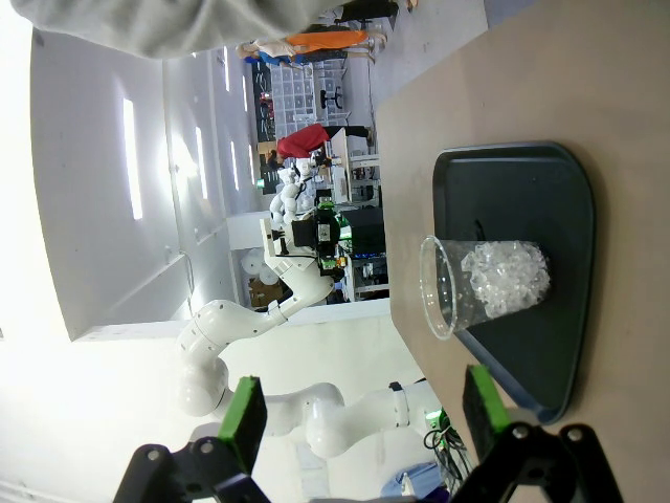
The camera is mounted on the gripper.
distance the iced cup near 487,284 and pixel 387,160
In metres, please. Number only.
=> 0.64
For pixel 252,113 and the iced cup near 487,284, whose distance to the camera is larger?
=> pixel 252,113
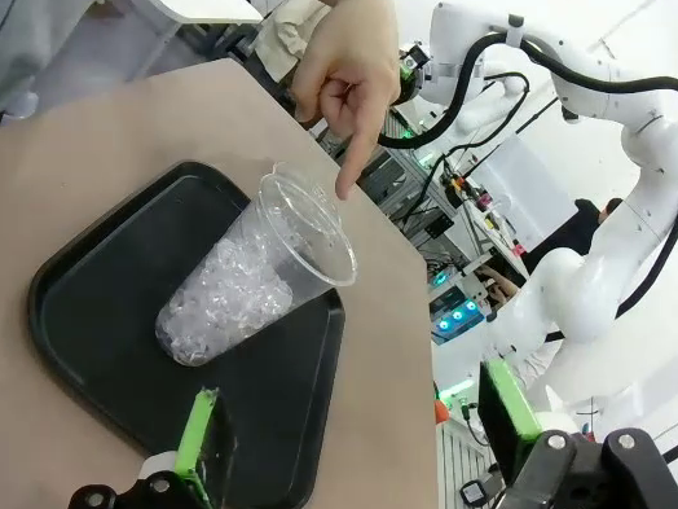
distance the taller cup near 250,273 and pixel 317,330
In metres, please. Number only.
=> 0.25
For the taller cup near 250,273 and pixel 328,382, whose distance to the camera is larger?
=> pixel 328,382
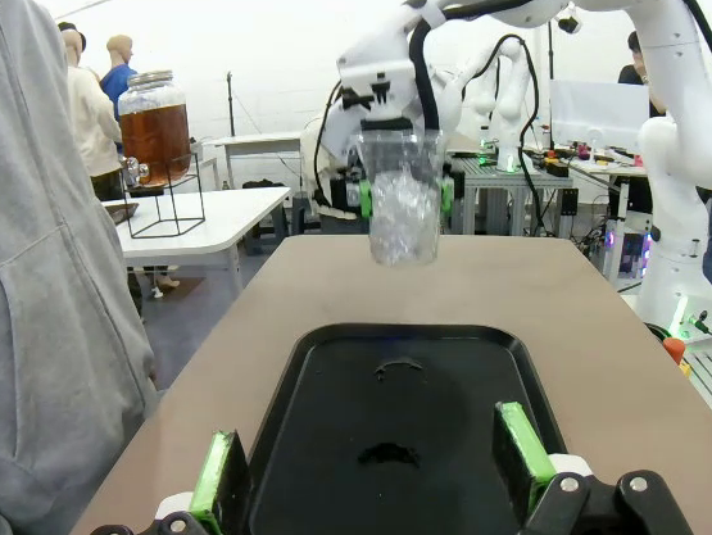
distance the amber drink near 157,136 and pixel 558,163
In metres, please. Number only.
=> 2.10
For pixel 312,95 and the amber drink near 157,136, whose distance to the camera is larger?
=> pixel 312,95
